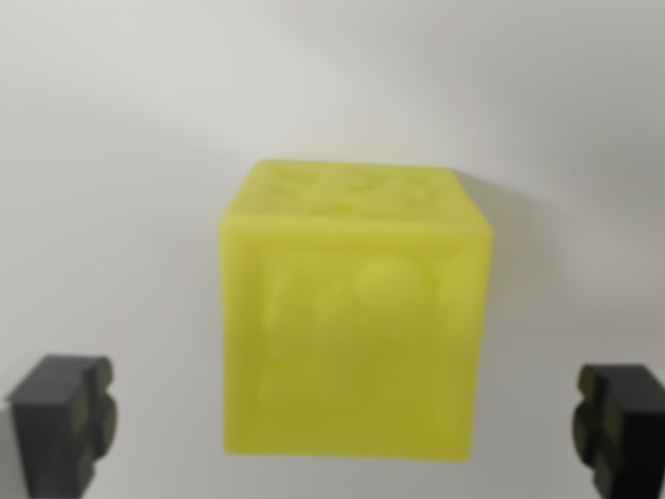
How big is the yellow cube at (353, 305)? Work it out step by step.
Physical span ≈ 7.2 cm
Opposite edges: (348, 455), (358, 165)
Span in pixels = √((358 − 348)² + (455 − 165)²) = 290 px
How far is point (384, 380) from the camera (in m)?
0.124
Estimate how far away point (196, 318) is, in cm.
17.7
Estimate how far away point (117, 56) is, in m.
0.157
